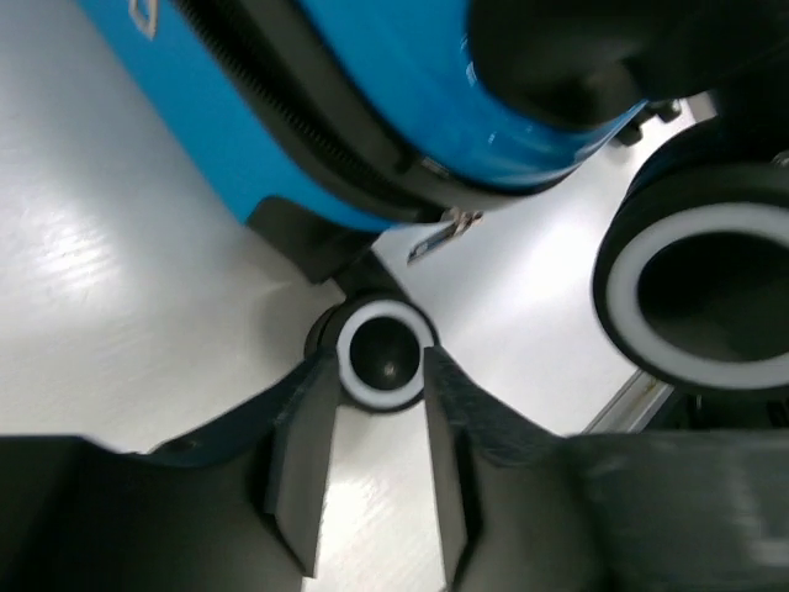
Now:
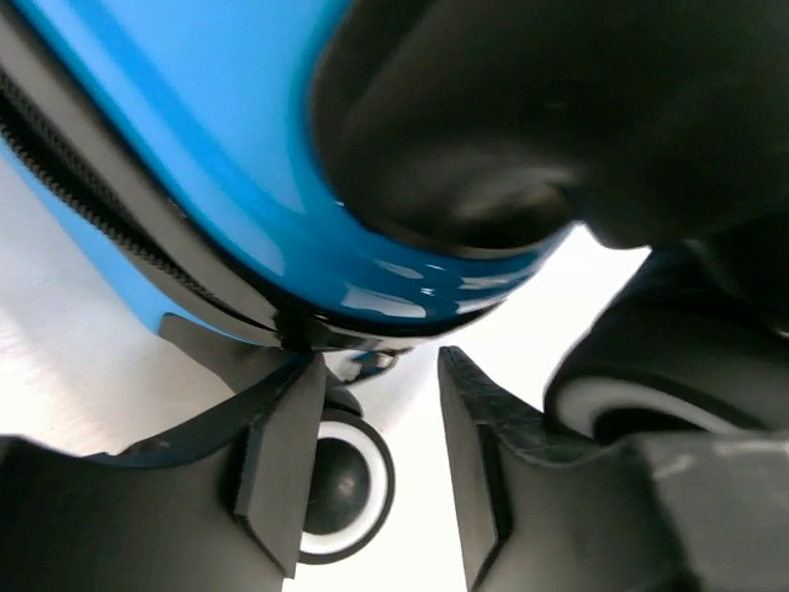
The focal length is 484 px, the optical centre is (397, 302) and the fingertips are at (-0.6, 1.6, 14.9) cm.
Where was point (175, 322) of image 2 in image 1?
[273, 206]
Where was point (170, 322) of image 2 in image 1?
[267, 207]
